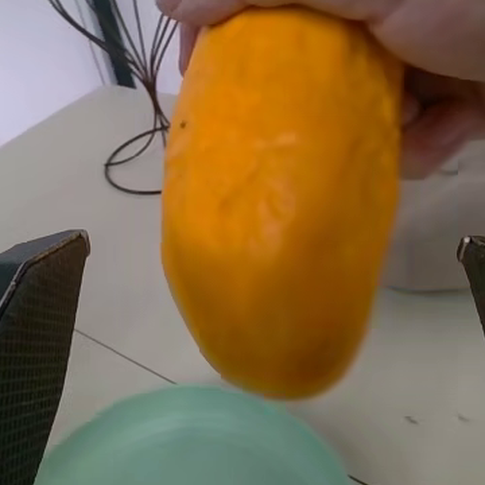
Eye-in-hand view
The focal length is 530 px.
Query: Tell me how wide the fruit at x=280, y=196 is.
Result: 4.7 cm
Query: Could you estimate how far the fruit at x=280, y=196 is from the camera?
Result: 9.0 cm
